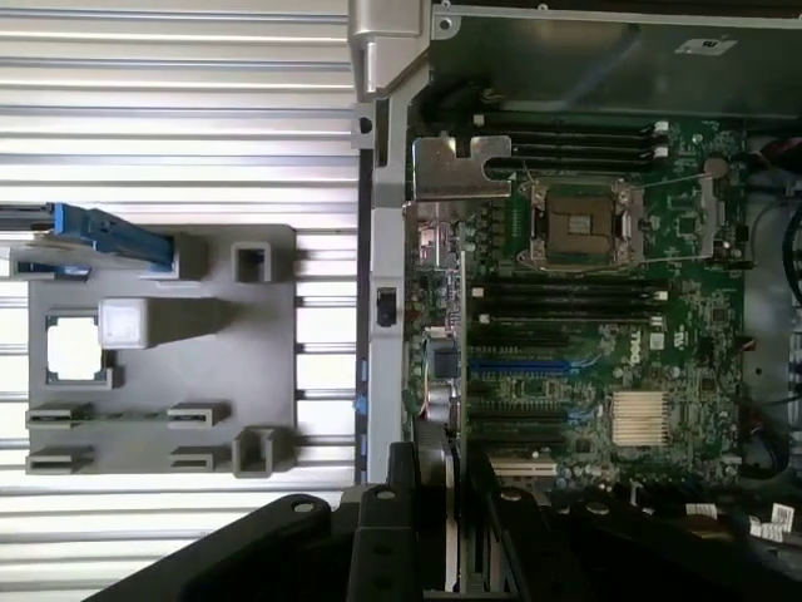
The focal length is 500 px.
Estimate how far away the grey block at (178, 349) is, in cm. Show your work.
True size ~ 21.8 cm
Edge pixels: (29, 349), (293, 349)
Size in pixels = 293 - 29 = 264 px
Distance from the camera = focal length * true size / size in pixels = 500 * 21.8 / 264 = 41.3 cm
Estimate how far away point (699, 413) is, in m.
0.41
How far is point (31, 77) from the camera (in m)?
0.41
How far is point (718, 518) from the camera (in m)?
0.36
